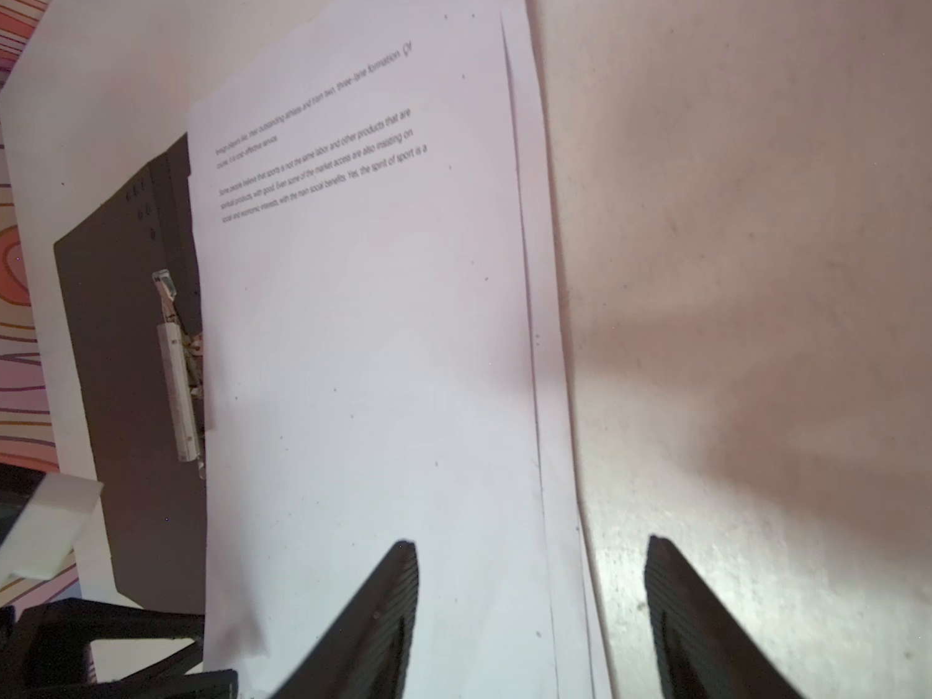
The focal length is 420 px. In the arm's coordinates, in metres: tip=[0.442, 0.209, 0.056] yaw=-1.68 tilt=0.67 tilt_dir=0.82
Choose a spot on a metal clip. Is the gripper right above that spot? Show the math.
Metal clip: at (177, 380)
Spot straight below the gripper: (590, 492)
Offset right in the picture ≈ -0.227 m
Offset up in the picture ≈ 0.010 m
Picture right, in the arm's axes = (cos(yaw), sin(yaw)) = (cos(-1.68), sin(-1.68)) = (-0.109, -0.994)
Picture up, in the arm's axes = (-sin(yaw), cos(yaw)) = (0.994, -0.109)
Move = offset right × picture right + offset up × picture up = -0.227 × (-0.109, -0.994) + 0.010 × (0.994, -0.109) = (0.035, 0.225) m
Goal = tip + move = (0.442, 0.209) + (0.035, 0.225) = (0.477, 0.434) m
Length of the move = √(0.035² + 0.225²) = 0.228 m
Lined up (within 0.02 m)? 0.228 ≥ 0.02, so no
